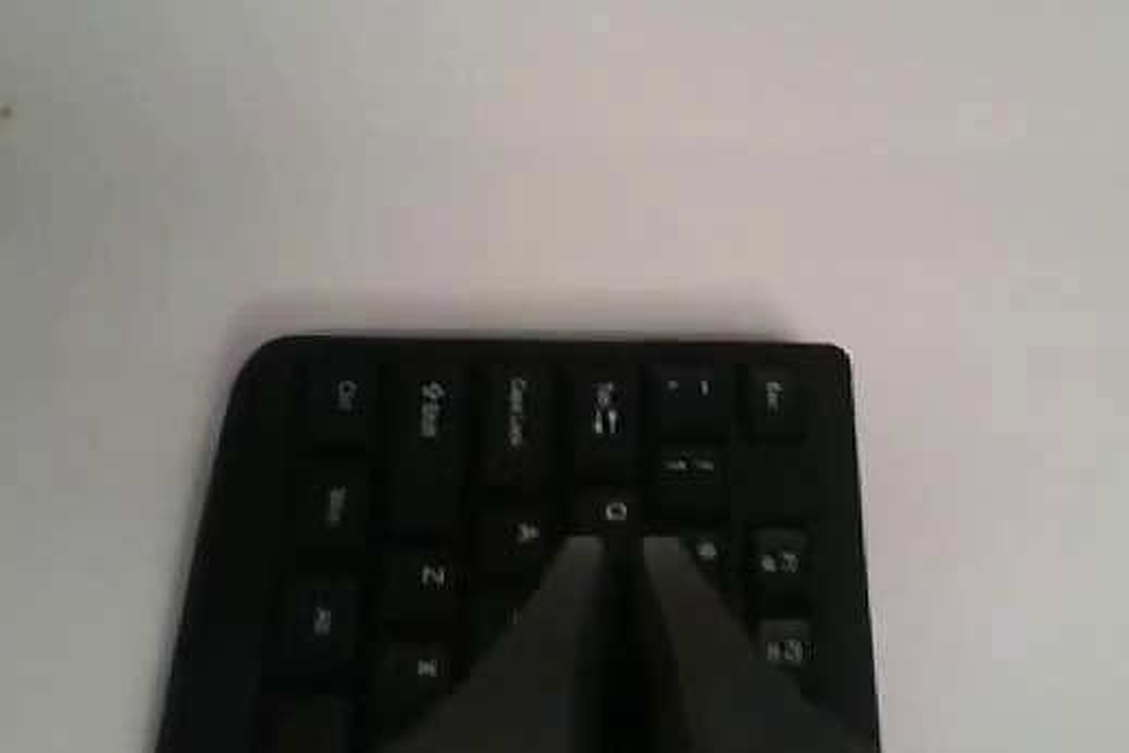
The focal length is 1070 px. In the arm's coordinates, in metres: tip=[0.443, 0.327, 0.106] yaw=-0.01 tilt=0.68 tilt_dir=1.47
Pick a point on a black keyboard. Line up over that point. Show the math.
Black keyboard: pixel (399, 486)
Where the gripper would land: (560, 697)
Offset right in the image: about -0.036 m
Offset up in the image: about 0.042 m
Image right, in the arm's axes = (cos(yaw), sin(yaw)) = (cos(-0.01), sin(-0.01)) = (1.000, -0.010)
Image up, in the arm's axes = (-sin(yaw), cos(yaw)) = (0.010, 1.000)
Move = offset right * image right + offset up * image up = -0.036 * (1.000, -0.010) + 0.042 * (0.010, 1.000) = (-0.036, 0.042) m
Target = tip + move = (0.443, 0.327) + (-0.036, 0.042) = (0.407, 0.369) m
Length of the move = sqrt((-0.036)^2 + 0.042^2) = 0.055 m
Lined up already (within 0.02 m)? 0.055 >= 0.02, so no
